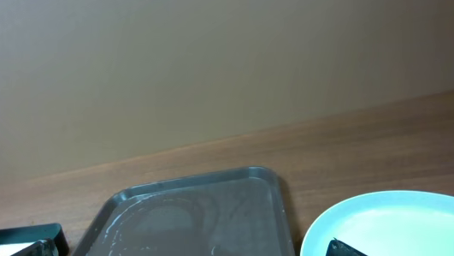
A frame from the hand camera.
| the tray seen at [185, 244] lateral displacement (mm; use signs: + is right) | -9 |
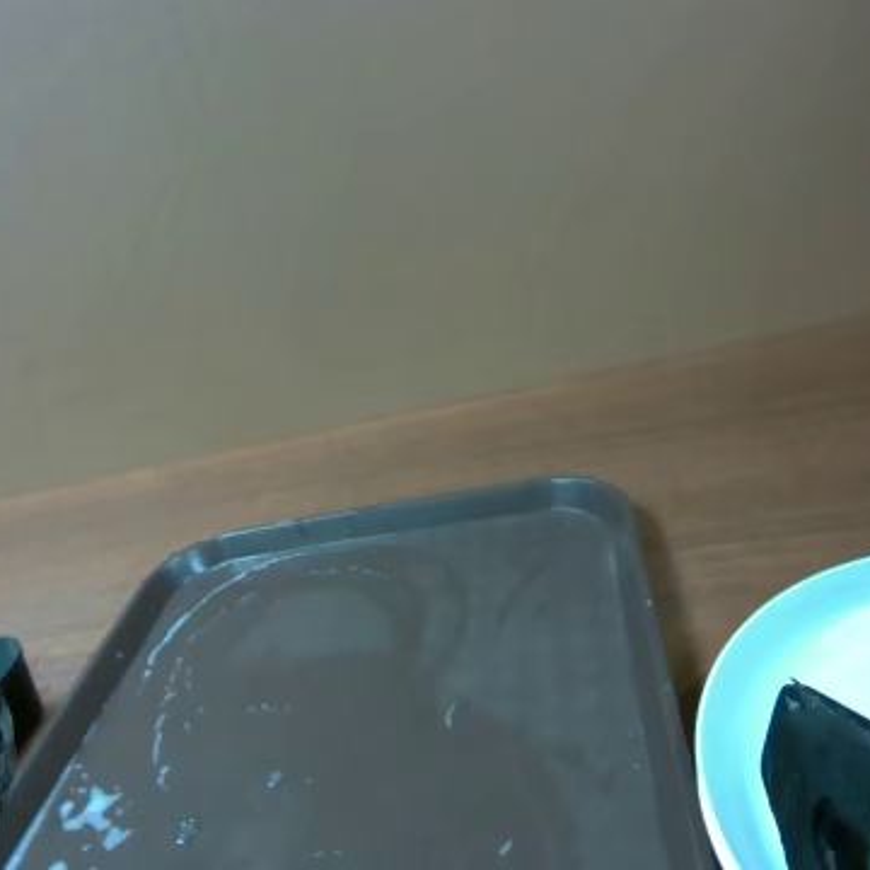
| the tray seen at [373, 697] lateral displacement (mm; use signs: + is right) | -9 |
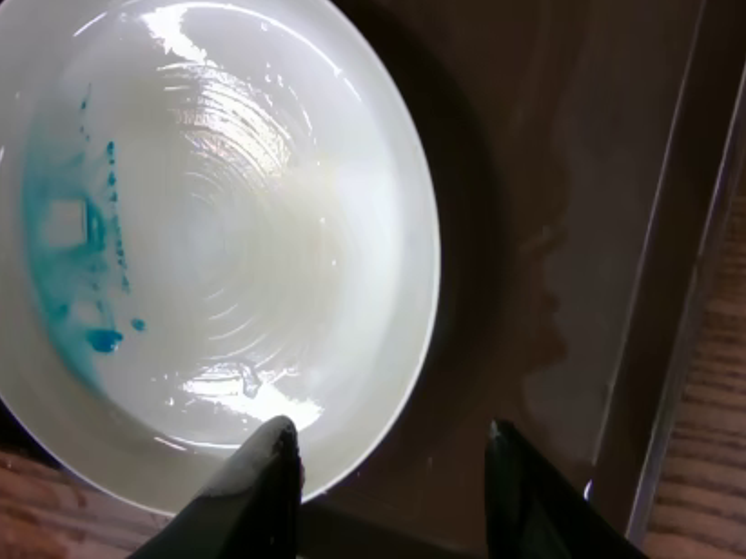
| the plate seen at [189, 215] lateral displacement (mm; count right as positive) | -69 |
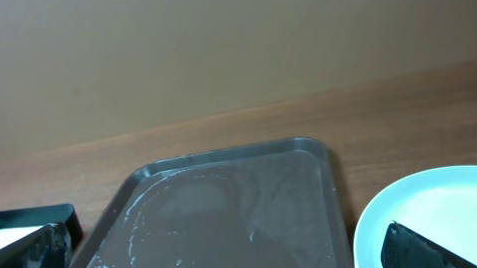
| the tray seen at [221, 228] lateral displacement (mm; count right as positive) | -7 |
